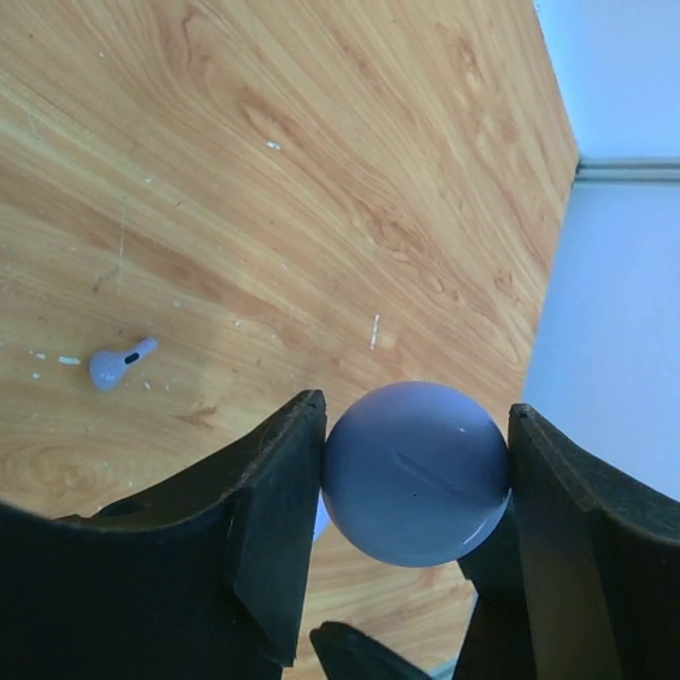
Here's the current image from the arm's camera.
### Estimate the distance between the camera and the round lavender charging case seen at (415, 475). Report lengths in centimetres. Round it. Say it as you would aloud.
thirteen centimetres

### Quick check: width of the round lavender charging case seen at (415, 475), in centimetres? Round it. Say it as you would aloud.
five centimetres

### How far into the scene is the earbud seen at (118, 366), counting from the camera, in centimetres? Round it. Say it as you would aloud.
twenty-three centimetres

